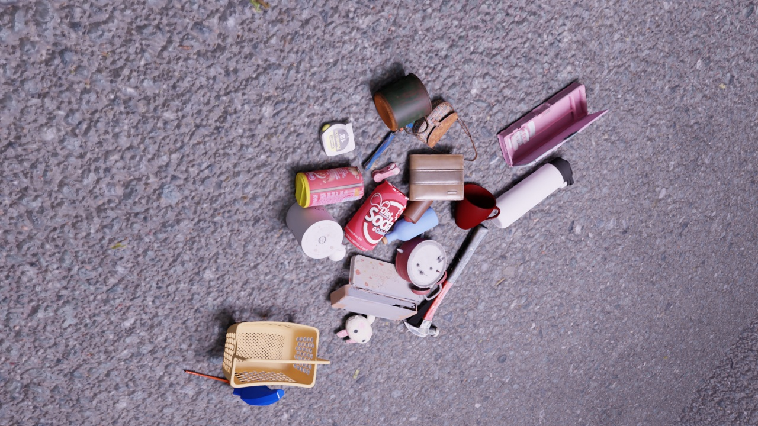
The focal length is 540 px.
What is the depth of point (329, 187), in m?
1.015
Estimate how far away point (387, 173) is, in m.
1.109
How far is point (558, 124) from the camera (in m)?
1.166
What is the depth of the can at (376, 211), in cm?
112.7
